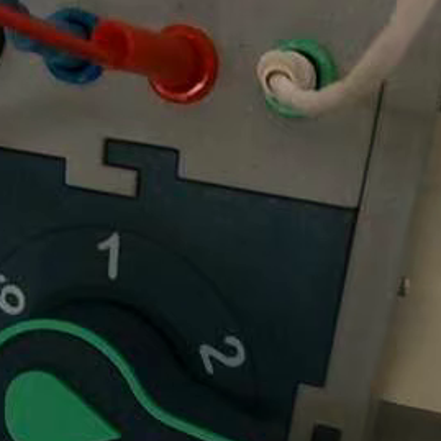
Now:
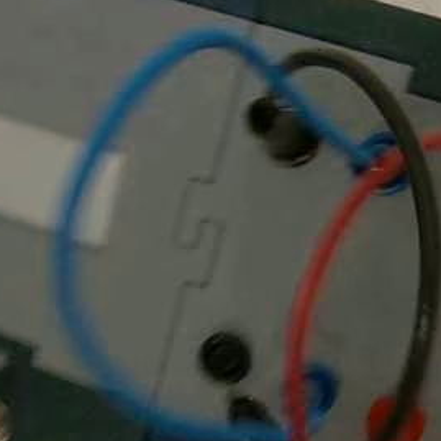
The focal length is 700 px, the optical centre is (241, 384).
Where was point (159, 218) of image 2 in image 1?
out of view
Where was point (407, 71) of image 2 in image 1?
out of view
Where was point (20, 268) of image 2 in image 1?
out of view
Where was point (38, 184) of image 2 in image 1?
out of view
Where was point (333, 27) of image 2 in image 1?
out of view
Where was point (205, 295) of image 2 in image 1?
out of view
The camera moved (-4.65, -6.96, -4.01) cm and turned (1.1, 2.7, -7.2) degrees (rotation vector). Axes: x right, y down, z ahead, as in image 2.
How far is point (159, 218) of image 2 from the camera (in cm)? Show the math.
Same point in image 1: out of view, so can't triangulate
Depth by eye ≈ 17.5 cm
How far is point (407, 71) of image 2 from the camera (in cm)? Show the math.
Same point in image 1: out of view, so can't triangulate
Depth by eye ≈ 15.1 cm
